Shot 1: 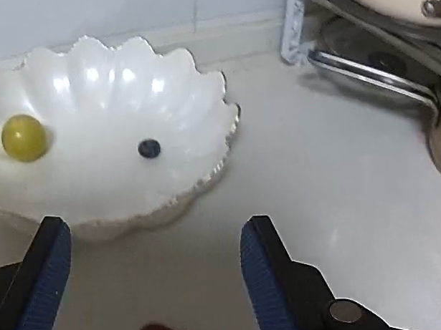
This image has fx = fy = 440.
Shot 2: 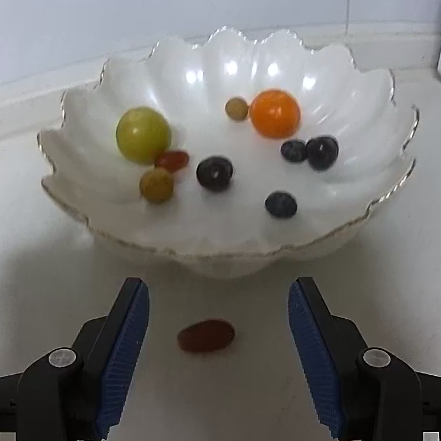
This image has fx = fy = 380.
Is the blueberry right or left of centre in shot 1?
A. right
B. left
B
